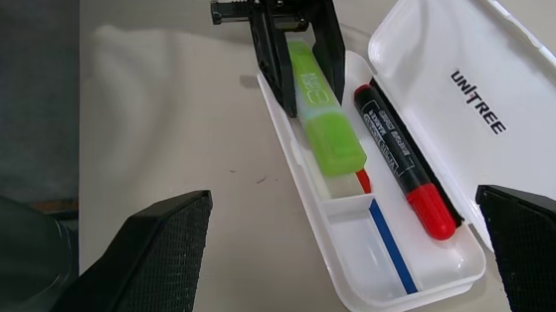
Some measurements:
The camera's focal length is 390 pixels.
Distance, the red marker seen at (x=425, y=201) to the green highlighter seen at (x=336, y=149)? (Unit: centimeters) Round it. 6
